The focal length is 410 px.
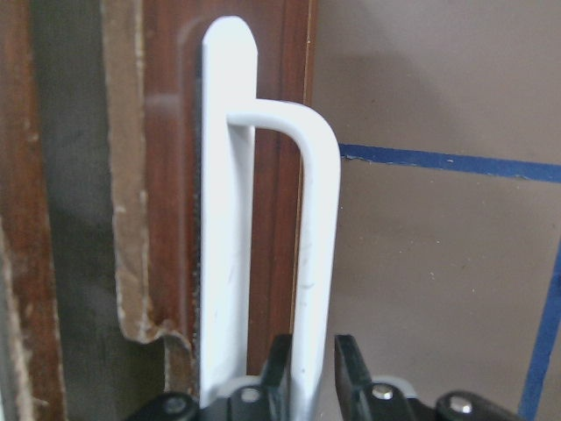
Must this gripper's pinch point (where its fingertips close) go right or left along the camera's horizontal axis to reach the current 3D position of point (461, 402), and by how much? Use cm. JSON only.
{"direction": "right", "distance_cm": 3.4}

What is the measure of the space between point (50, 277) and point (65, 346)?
0.022 meters

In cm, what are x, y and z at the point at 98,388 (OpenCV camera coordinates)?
(-5.5, 5.4, 12.3)

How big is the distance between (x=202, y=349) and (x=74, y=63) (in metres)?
0.096

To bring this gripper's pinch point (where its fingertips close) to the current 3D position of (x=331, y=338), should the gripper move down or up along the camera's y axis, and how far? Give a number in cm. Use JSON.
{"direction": "down", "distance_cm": 3.5}

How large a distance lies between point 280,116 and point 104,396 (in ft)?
0.333

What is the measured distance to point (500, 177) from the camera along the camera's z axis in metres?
0.235

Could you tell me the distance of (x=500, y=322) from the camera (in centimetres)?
25.1

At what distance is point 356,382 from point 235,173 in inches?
3.05

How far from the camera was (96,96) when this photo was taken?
4.14 inches

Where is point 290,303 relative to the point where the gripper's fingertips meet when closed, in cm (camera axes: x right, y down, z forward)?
(-0.7, 0.0, 9.8)

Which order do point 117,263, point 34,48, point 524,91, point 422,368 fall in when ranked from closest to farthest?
point 34,48 < point 117,263 < point 524,91 < point 422,368

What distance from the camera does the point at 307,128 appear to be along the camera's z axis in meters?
0.117

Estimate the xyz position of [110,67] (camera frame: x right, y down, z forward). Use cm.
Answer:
(-4.5, -3.8, 10.7)

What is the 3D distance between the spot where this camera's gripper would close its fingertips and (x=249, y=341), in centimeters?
6.2

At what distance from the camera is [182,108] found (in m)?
0.125

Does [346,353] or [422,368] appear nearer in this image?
[346,353]

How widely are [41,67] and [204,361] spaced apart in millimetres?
101

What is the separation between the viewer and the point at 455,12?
0.228 m

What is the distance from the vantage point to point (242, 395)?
4.52 inches

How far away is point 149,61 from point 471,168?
19.7cm

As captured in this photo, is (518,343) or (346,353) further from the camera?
(518,343)

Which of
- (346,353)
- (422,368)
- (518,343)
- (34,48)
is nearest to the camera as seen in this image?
(34,48)

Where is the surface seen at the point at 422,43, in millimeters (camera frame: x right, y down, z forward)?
(82, -99, 237)

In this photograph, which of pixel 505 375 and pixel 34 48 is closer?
pixel 34 48

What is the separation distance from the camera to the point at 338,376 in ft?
0.487

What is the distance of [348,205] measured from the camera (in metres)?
0.274
